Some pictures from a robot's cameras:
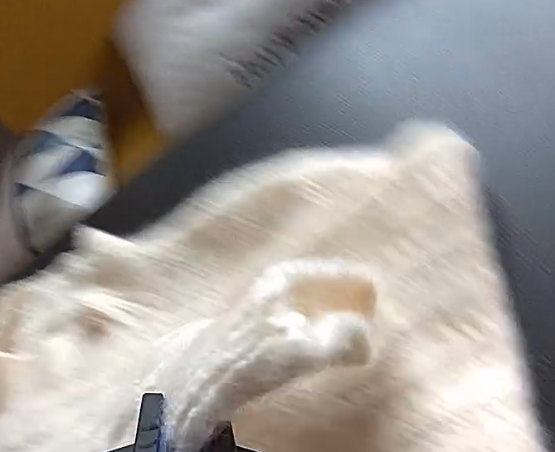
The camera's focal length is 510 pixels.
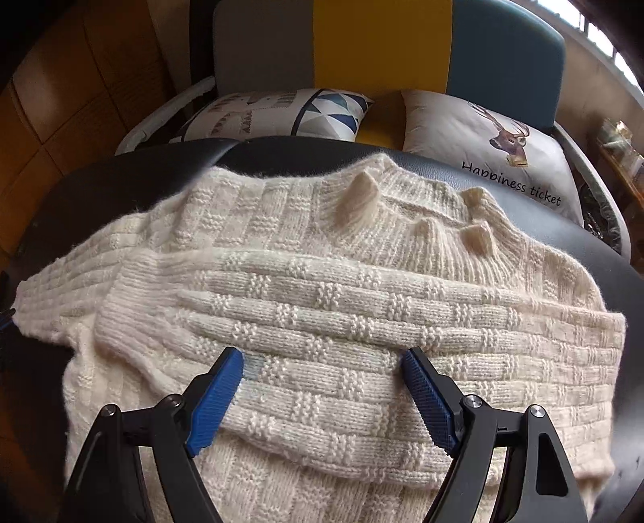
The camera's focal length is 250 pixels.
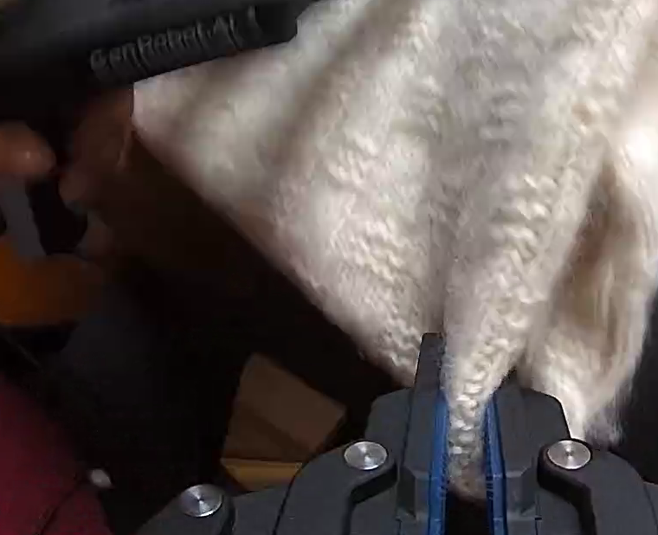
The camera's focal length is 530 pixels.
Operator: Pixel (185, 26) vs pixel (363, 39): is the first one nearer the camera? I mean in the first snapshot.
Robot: no
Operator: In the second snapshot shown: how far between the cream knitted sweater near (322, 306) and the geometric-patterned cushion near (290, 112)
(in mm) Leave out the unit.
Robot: 512
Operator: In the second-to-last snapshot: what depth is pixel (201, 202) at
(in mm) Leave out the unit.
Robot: 161
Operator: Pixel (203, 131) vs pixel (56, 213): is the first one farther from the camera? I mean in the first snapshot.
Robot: no
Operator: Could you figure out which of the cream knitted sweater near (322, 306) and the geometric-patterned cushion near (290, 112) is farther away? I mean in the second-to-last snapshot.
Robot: geometric-patterned cushion
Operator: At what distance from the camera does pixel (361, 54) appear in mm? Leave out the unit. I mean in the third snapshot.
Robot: 144
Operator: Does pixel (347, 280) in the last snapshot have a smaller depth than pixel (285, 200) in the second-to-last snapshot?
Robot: yes
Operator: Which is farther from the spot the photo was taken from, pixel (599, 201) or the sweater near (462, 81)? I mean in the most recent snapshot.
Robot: sweater near (462, 81)
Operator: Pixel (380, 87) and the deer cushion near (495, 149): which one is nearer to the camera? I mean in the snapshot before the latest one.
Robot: deer cushion near (495, 149)
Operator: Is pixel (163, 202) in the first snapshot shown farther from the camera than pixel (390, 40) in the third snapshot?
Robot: yes
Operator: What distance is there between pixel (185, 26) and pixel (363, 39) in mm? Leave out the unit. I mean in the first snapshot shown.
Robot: 371
